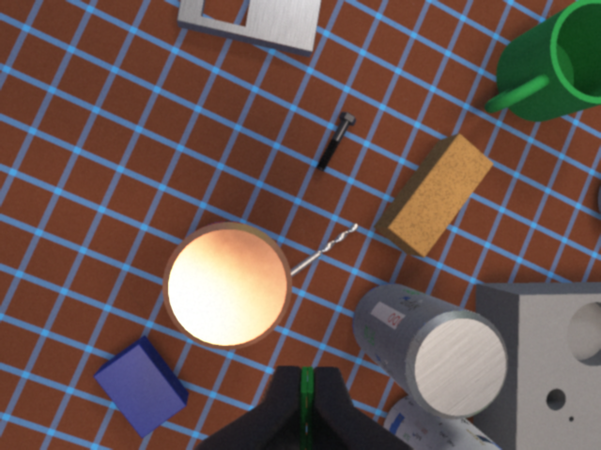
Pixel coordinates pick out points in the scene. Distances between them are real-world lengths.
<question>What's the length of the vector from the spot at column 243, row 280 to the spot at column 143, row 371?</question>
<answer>about 13.3 centimeters</answer>
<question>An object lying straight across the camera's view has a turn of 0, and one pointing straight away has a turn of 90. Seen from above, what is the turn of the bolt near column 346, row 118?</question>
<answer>about 61°</answer>
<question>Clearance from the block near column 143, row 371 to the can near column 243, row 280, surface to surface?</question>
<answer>about 4.5 centimeters</answer>
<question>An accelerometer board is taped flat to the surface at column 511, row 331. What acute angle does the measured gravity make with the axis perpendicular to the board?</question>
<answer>about 90°</answer>
